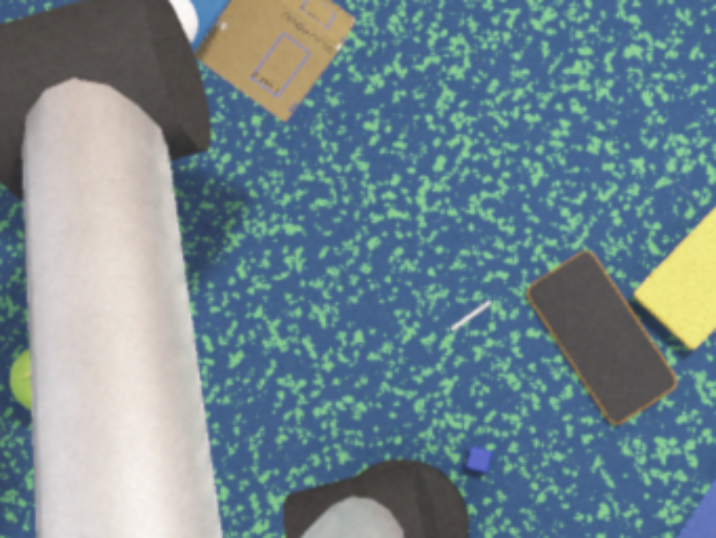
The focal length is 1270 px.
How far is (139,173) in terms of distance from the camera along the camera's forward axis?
602mm

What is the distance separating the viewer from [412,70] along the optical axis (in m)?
1.201

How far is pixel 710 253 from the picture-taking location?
1100mm

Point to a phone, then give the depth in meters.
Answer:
(601, 337), 1.121 meters

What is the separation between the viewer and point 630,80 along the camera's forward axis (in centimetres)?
116.2

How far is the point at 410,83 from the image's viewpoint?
119.9 centimetres

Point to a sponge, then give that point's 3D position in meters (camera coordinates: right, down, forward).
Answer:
(706, 278), at (0.306, 0.008, 1.097)

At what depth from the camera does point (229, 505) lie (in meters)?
1.166

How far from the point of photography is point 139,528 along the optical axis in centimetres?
47.1

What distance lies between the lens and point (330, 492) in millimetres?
927
